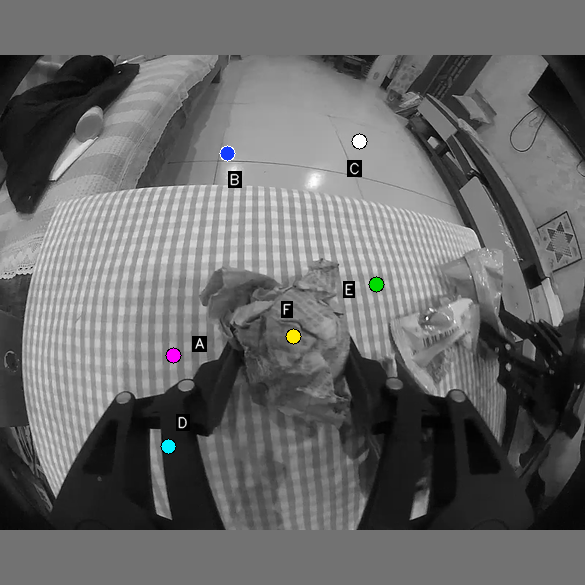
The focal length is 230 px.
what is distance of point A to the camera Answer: 12.5 centimeters
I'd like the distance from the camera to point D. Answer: 4.5 centimeters
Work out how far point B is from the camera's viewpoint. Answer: 79.8 centimeters
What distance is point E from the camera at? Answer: 17.8 centimeters
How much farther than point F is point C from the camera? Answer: 96.6 centimeters
